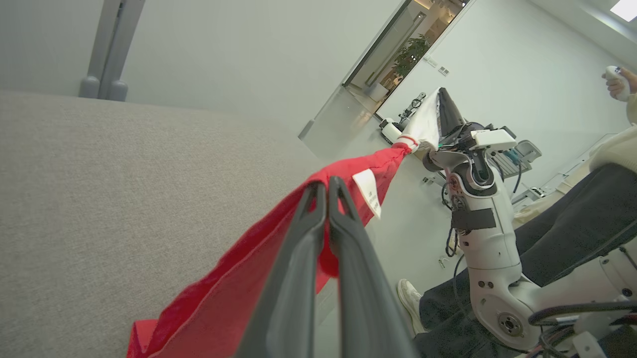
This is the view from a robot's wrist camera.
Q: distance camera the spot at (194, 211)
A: about 13.8 in
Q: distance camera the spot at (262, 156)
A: about 22.9 in
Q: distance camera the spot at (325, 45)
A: about 39.7 in
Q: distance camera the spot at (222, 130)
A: about 21.7 in
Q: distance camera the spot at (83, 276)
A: about 8.7 in
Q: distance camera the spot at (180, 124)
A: about 18.7 in
